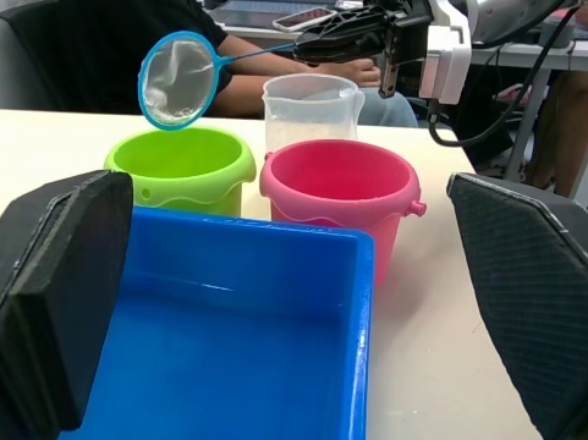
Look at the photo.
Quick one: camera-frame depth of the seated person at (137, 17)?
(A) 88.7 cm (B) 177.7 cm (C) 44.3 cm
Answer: A
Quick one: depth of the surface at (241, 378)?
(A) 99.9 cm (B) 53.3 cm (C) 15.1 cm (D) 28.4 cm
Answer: D
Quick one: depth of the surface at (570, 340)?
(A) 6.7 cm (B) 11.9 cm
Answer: A
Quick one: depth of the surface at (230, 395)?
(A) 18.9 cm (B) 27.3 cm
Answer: B
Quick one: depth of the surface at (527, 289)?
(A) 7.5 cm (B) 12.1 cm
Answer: A
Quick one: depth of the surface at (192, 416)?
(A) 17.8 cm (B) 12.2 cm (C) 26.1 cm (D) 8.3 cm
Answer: C
